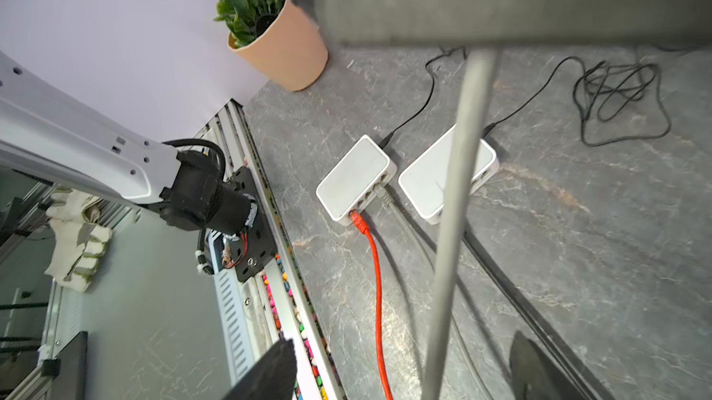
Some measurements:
hmm, the white box @ (x=346, y=189)... left of my hand or right? Answer: Left.
13 cm forward along the gripper axis — would that still leave it short of the white box @ (x=346, y=189)? Return a boolean. Answer: True
